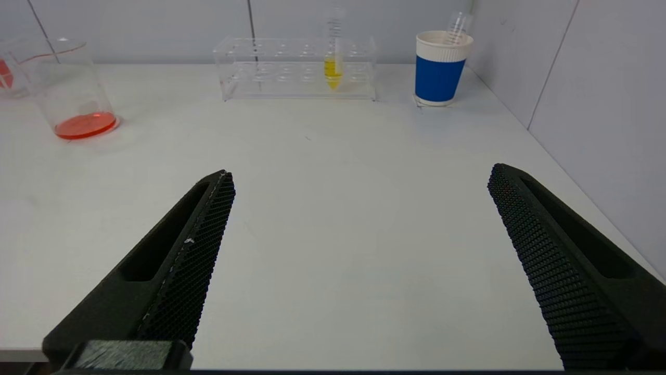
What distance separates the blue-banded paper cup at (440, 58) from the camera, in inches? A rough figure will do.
Around 18 in.
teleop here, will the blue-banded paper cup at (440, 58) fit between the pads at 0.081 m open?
Yes.
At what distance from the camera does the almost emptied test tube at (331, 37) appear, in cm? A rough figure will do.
Around 64 cm.
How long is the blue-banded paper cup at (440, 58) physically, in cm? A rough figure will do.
Around 11 cm.
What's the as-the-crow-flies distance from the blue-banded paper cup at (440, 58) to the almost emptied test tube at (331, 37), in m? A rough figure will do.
Around 0.26 m.
